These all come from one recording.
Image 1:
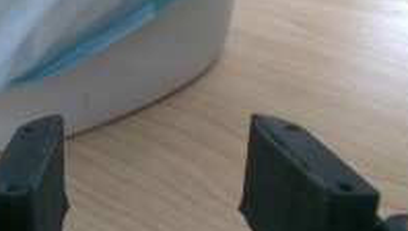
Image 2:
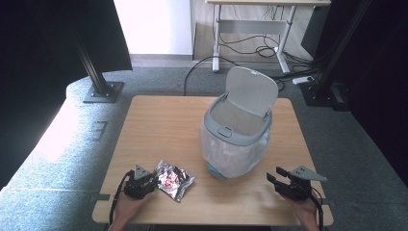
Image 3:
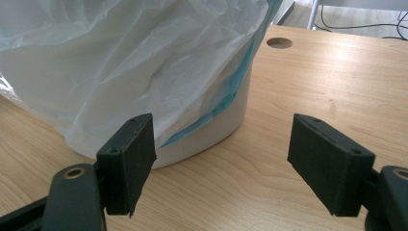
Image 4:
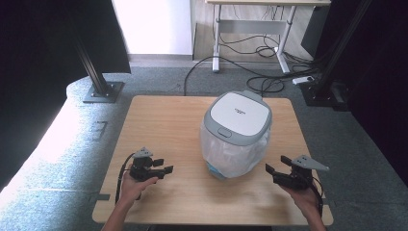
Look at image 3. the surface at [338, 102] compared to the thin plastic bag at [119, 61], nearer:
The thin plastic bag at [119, 61].
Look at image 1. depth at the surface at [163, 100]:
0.230 meters.
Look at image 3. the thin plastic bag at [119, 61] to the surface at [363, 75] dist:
0.349 meters.
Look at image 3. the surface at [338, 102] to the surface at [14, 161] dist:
0.413 meters.
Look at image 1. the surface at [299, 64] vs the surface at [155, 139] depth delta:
0.042 meters.
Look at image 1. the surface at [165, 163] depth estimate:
0.202 meters.
